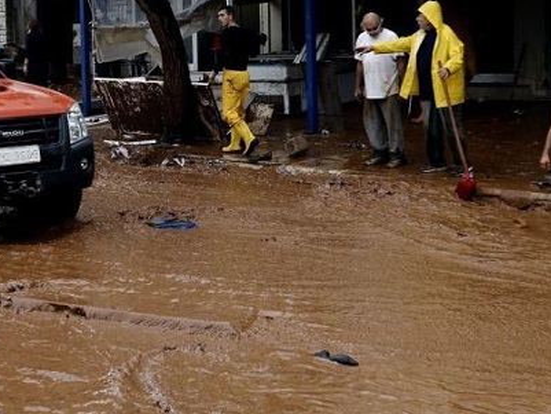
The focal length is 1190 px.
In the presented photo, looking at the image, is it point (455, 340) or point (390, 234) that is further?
point (390, 234)

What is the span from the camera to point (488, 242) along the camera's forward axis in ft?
29.6

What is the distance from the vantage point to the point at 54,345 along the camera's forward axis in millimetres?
6144

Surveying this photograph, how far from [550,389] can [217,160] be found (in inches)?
338

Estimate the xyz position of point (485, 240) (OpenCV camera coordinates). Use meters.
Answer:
(1.59, 0.25, 9.11)

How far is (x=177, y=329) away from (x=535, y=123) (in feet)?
31.7

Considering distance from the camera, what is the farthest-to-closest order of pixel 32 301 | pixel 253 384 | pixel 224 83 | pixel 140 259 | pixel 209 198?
pixel 224 83, pixel 209 198, pixel 140 259, pixel 32 301, pixel 253 384

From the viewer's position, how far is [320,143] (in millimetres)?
14610

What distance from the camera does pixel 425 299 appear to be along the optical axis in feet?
23.6

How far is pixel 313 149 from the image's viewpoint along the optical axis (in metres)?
14.2

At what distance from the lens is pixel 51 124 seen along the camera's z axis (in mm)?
8982

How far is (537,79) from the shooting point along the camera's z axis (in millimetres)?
16907

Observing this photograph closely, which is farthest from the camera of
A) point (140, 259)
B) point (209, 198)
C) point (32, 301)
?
point (209, 198)

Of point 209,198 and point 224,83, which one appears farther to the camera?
point 224,83

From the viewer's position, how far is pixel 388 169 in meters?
12.5

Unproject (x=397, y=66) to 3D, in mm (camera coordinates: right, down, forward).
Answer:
(1298, -1490, 12717)

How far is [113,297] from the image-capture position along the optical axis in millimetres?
7193

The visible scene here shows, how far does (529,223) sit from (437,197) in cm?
131

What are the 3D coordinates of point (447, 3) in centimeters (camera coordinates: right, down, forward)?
(251, -297, 1748)

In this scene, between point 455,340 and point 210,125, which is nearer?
point 455,340

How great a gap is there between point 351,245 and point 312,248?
31cm

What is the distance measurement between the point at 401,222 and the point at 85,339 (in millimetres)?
4152

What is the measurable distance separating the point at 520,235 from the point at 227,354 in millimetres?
3956
